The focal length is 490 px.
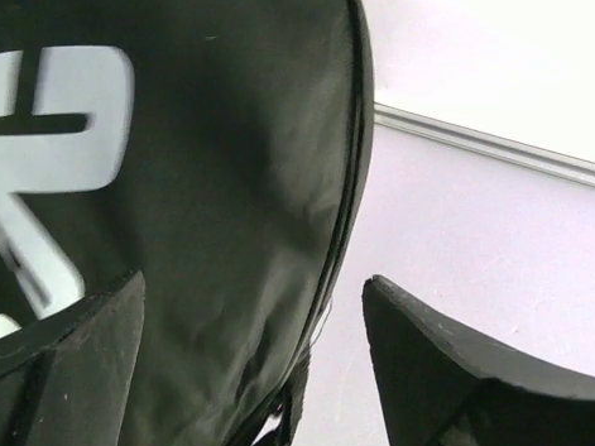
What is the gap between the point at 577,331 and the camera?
729mm

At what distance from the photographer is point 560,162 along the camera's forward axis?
0.760m

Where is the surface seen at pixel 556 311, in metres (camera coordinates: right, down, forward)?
(0.374, 0.128, 0.742)

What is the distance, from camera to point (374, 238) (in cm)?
85.1

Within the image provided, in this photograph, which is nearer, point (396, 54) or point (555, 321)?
point (396, 54)

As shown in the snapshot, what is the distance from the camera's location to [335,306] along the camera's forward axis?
0.858m

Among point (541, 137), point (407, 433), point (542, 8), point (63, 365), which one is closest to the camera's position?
point (63, 365)

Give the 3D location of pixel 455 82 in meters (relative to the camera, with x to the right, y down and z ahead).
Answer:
(0.209, -0.187, 0.669)

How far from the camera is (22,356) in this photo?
0.252ft

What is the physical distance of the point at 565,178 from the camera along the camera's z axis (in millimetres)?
762

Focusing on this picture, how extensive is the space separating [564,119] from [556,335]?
0.310 m

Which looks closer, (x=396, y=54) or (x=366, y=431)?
(x=396, y=54)

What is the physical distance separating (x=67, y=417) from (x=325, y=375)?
2.611 feet

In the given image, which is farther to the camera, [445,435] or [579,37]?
[579,37]

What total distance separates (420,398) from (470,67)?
0.587 meters

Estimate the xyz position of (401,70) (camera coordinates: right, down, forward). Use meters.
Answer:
(0.146, -0.218, 0.708)

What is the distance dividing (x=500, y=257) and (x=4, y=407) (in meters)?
0.795

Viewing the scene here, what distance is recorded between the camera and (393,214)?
2.775 feet

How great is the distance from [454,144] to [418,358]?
77.3 cm

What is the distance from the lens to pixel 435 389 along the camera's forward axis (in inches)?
3.61

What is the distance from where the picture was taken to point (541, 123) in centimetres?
68.4

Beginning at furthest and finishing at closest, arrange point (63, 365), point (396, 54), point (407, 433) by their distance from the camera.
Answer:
1. point (396, 54)
2. point (407, 433)
3. point (63, 365)

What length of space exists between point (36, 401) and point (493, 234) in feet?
2.592
